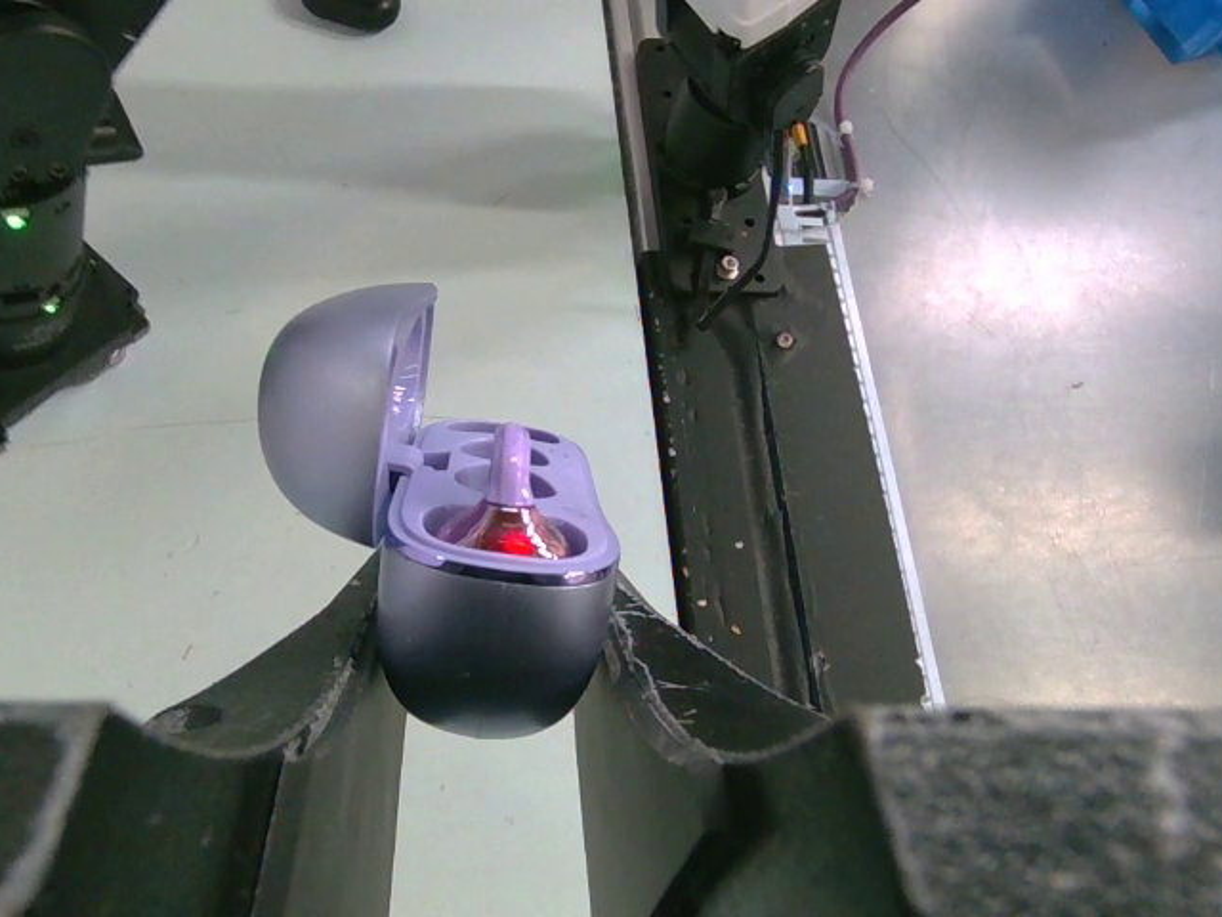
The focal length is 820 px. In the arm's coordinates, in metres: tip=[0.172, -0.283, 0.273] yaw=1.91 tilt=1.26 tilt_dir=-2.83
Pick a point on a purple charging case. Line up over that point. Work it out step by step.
Purple charging case: at (491, 619)
Spot straight below the gripper: (497, 564)
Gap right in the image ~ -0.004 m
Gap up in the image ~ -0.022 m
Image right, in the arm's axes = (cos(yaw), sin(yaw)) = (cos(1.91), sin(1.91)) = (-0.333, 0.943)
Image up, in the arm's axes = (-sin(yaw), cos(yaw)) = (-0.943, -0.333)
Move = gap right * image right + gap up * image up = -0.004 * (-0.333, 0.943) + (-0.022) * (-0.943, -0.333) = (0.022, 0.004) m
Goal = tip + move = (0.172, -0.283) + (0.022, 0.004) = (0.194, -0.279) m
Length of the move = sqrt(0.022**2 + 0.004**2) = 0.022 m
Lined up before moving (within 0.02 m)? 0.022 >= 0.02, so no
